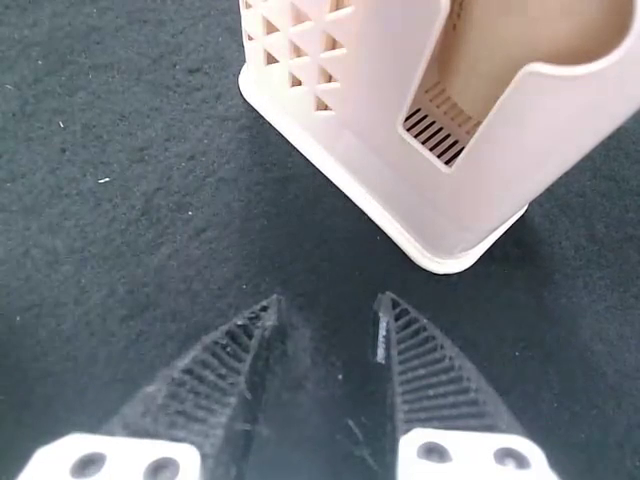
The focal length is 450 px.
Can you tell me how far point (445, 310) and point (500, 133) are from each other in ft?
0.27

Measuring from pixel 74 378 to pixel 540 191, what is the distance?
0.17m

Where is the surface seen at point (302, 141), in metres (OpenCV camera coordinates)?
(-0.006, -0.042, 0.209)

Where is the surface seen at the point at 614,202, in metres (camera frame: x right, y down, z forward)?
(0.137, -0.014, 0.208)

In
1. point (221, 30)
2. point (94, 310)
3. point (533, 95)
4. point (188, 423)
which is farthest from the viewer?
point (221, 30)

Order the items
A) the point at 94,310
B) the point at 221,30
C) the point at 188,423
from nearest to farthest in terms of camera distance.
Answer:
the point at 188,423 → the point at 94,310 → the point at 221,30

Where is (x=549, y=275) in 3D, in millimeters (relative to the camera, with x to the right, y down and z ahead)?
(99, 18, 193)

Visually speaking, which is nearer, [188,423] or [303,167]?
[188,423]

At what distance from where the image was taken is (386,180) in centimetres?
18.2

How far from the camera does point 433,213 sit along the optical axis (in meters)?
0.17

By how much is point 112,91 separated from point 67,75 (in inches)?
0.92

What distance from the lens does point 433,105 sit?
0.18 metres

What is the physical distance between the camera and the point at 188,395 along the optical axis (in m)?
0.09

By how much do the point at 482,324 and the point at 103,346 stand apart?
144mm

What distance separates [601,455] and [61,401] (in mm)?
197

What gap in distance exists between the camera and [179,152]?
200 millimetres

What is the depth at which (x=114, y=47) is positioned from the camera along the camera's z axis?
0.22 metres

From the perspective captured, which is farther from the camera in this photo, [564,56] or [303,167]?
[303,167]

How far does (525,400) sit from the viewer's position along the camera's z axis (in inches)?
6.68

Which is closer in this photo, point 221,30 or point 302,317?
point 302,317

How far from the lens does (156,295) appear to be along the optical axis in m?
0.17

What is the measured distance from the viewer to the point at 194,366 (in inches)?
3.99

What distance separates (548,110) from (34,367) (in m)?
0.18
